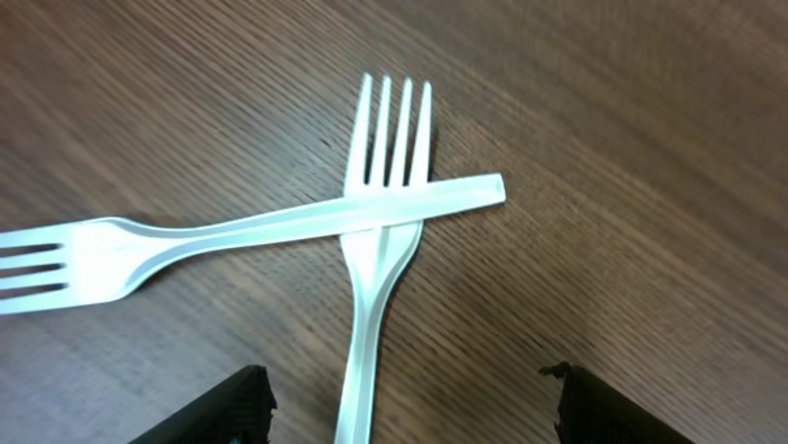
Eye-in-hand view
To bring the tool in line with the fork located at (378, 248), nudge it left.
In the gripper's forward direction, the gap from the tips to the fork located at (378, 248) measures 4.9 centimeters.
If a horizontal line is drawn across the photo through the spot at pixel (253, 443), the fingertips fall above it.
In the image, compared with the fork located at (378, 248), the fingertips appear lower.
